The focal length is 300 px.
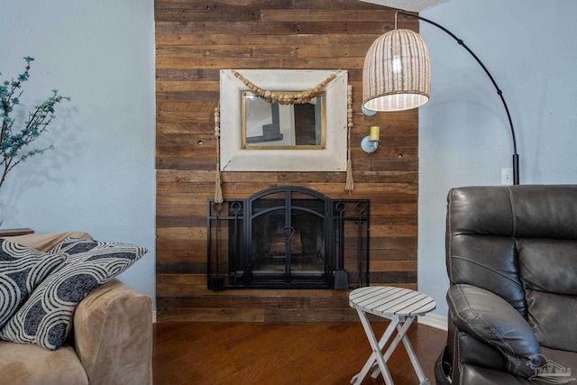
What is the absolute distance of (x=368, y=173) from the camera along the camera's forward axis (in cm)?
225

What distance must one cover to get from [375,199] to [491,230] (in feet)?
3.21

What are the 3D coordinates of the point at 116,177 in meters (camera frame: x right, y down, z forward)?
(-1.22, -0.11, 2.10)

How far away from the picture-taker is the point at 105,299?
3.32 ft

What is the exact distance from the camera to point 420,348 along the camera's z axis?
1863 millimetres

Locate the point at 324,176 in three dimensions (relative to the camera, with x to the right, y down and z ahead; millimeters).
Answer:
(269, -123, 2242)

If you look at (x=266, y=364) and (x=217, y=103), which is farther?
(x=217, y=103)

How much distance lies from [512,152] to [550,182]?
0.27 metres

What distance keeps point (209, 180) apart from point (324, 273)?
43.7 inches

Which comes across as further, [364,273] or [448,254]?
[364,273]

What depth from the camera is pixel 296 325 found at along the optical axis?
2.18m

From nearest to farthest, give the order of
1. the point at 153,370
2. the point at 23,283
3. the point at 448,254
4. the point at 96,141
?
the point at 23,283 → the point at 448,254 → the point at 153,370 → the point at 96,141

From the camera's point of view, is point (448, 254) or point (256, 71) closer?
point (448, 254)

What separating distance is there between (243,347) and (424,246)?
1.47 metres

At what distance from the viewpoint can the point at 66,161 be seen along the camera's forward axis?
200cm

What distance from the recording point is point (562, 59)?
1.75m

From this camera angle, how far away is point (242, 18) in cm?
222

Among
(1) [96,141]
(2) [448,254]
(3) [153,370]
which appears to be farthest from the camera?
(1) [96,141]

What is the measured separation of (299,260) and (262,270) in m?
0.29

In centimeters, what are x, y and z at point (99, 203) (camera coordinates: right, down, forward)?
(-132, 8, 207)

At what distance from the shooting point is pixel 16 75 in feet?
6.25

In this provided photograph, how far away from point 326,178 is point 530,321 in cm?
140

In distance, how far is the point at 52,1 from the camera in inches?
76.8
